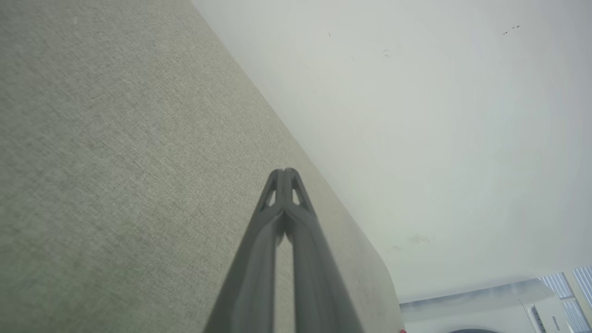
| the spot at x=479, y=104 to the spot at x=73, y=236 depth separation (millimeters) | 452 |
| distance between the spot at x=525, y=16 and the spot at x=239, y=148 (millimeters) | 669 |
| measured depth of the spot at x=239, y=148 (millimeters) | 266 |
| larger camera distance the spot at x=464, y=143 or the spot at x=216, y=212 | spot at x=464, y=143 |
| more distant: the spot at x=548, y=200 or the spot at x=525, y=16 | spot at x=548, y=200 |
